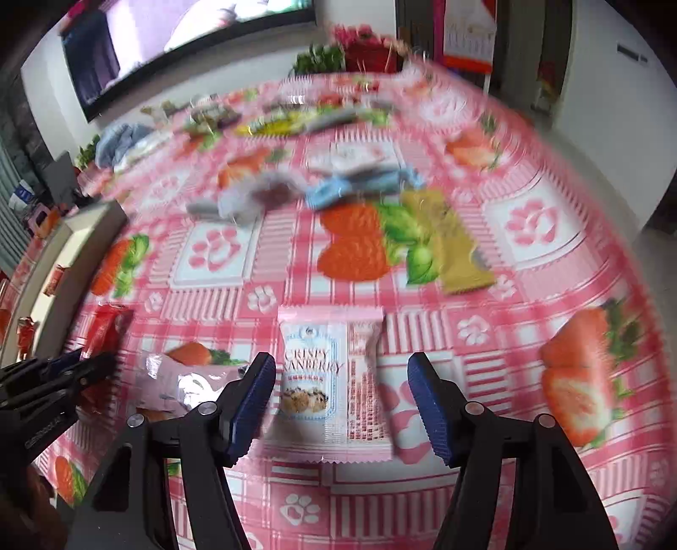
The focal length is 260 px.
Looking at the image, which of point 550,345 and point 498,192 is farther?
point 498,192

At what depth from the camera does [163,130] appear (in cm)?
44.5

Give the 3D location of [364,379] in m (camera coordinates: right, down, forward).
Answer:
(0.010, 0.041, 0.114)

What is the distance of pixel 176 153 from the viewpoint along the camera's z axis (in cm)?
32.2

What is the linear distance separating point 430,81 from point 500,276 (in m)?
0.409

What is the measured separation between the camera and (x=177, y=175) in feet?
0.896

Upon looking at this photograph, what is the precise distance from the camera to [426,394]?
0.088 metres

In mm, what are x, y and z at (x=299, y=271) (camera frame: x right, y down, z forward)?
(-27, -12, 169)

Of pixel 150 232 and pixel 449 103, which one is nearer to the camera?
pixel 150 232

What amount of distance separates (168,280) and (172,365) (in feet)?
0.250

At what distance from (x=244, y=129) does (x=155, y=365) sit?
337 mm

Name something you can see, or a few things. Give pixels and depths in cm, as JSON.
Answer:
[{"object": "cranberry crisp packet", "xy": [330, 377], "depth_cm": 11.3}]

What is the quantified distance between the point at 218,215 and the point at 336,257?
0.109 metres

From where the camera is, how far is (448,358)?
0.131 metres

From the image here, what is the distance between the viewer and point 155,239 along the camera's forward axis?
0.677 ft

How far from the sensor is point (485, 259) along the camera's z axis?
0.504 ft

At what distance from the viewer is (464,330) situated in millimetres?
138

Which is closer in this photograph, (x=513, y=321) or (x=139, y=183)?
(x=513, y=321)
